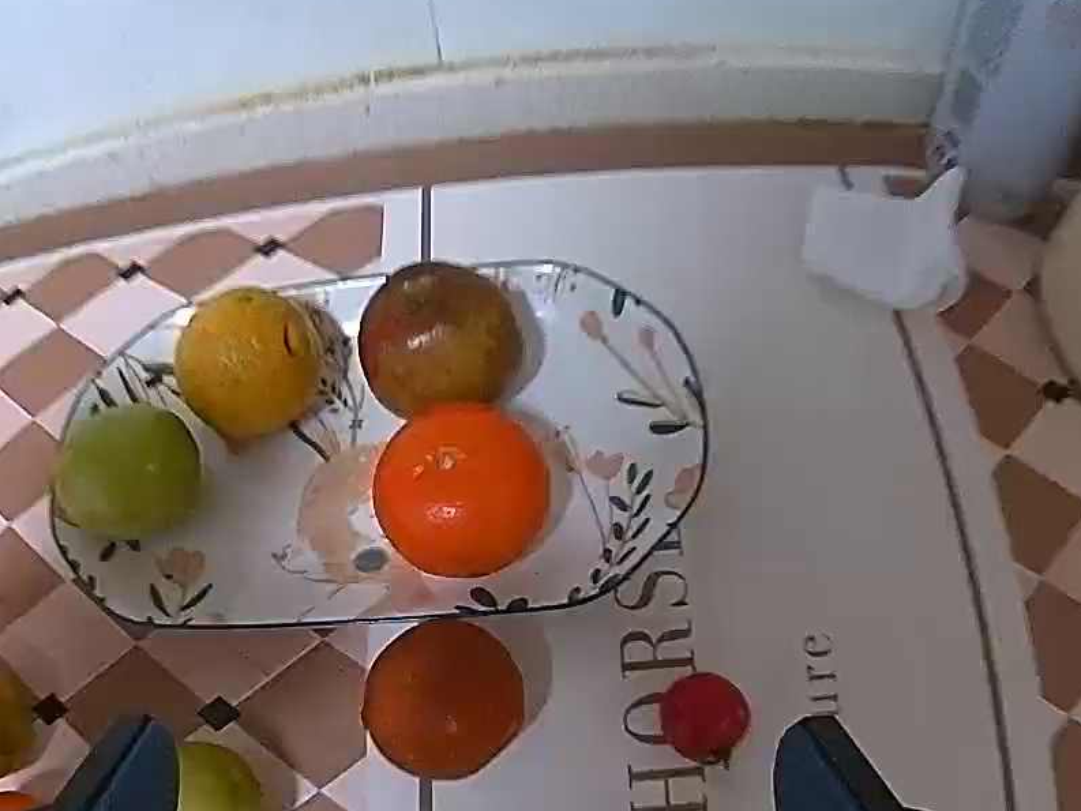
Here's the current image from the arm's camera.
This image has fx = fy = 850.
- If the camera can't move and both are equally far away, which of the small red fruit at <701, 710> or the green fruit at <126, 483> would need a more telephoto setting to fill the picture?
- the small red fruit
- If the small red fruit at <701, 710> and the orange at <460, 483> exchange spots in this image, where does the orange at <460, 483> sit relative to the small red fruit at <701, 710>, left or right?
- right
- To shift a zoomed-in viewing window from the green fruit at <126, 483> over to the orange at <460, 483>, would the window move left or right?
- right
- Would a photo of the green fruit at <126, 483> taken from the same distance as one of the small red fruit at <701, 710> show it smaller?
- no
- If your gaze crosses the photo side to side and lands on the green fruit at <126, 483> earlier than the small red fruit at <701, 710>, which edge is it heading toward, right or left?
- right
